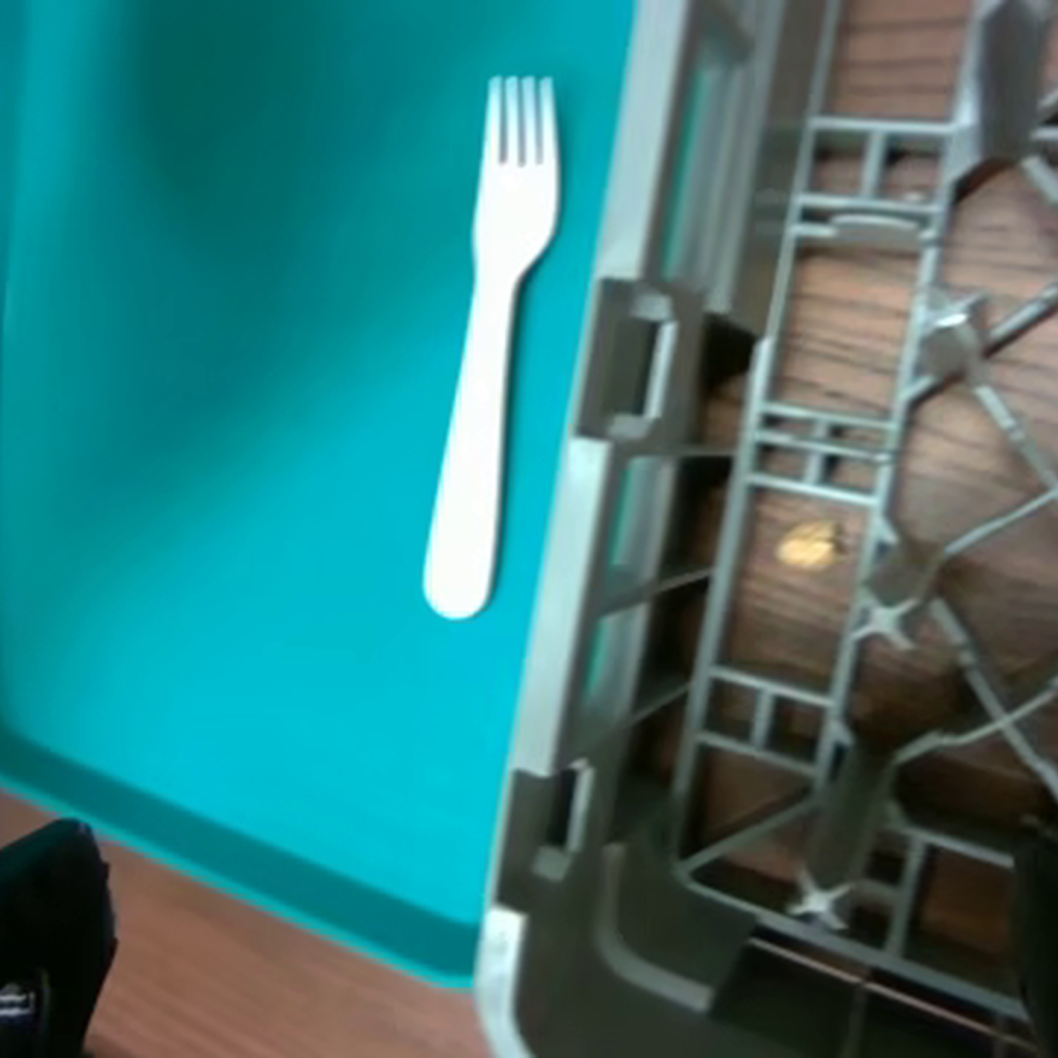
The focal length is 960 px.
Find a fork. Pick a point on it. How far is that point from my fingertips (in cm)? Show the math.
Where the fingertips would meet: pixel (558, 874), depth ≈ 9.5 cm
Fork: pixel (518, 195), depth ≈ 27.9 cm
Forward = object depth - fingertip depth = 27.9 - 9.5 = 18.4 cm
Right of the fingertips ≈ -1.2 cm
Down from the fingertips ≈ -13.1 cm
Total distance = √(forward² + right² + down²) = √(18.4² + (-1.2)² + (-13.1)²) = 22.6 cm
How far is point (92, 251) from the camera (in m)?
0.363
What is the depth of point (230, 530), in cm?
34.3
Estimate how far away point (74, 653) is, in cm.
38.2
